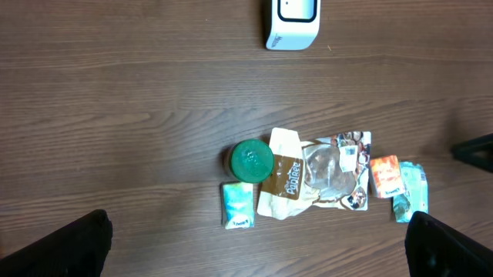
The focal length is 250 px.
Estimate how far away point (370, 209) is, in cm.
50.2
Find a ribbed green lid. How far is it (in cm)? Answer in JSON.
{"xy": [252, 156], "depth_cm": 36.9}
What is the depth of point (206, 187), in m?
0.434
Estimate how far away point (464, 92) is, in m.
0.589
